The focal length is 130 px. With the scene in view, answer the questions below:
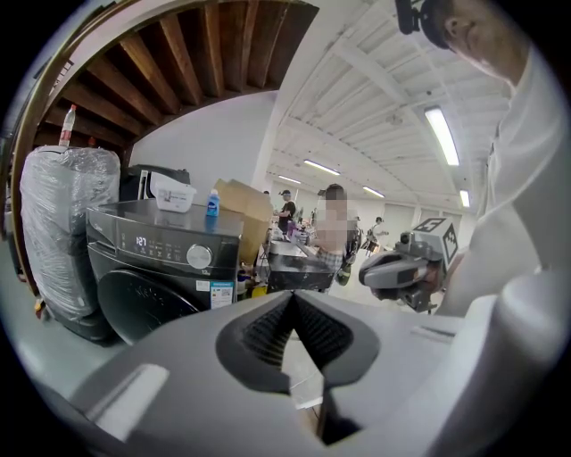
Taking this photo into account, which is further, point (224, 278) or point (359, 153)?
point (359, 153)

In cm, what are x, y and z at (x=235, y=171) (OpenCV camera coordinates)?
(-66.3, -71.0, 156.9)

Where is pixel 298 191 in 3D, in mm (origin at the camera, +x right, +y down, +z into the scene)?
(393, -1299, 4696)

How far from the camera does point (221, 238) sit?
0.340m

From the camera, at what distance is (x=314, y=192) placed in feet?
15.916

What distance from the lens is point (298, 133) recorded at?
2614mm

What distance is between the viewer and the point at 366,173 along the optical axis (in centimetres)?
365.5

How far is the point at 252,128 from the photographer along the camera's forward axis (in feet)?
4.901

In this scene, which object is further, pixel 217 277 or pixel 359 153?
pixel 359 153

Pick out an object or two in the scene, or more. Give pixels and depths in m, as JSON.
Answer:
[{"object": "dial", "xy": [197, 256], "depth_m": 0.306}]

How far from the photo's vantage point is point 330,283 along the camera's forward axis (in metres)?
0.993

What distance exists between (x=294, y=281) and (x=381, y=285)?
78.0cm

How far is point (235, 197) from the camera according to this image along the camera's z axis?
1088 mm

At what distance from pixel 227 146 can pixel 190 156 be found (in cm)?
47.5

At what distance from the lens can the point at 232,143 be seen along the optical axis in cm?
145.7

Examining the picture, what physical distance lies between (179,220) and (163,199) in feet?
0.596

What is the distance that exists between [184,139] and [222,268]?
1796 mm

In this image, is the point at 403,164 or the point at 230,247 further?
the point at 403,164
